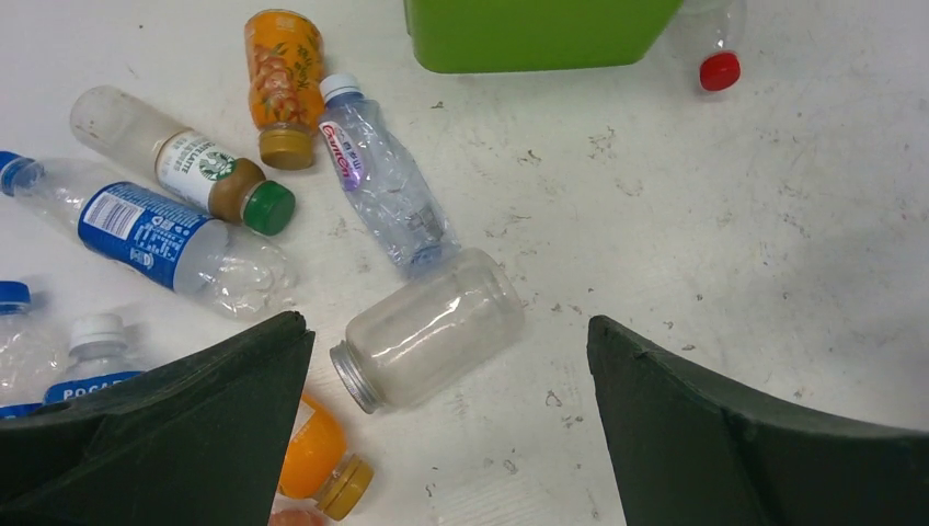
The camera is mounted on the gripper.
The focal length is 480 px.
Would turning the camera left reduce the error in centring the red cap near (721,70)? Return JSON.
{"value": "no"}
In standard image pixel coordinates, would the check x(the red cap near (721,70)) < x(the crushed orange-labelled bottle near (327,476)) pass? Return JSON.
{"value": "no"}
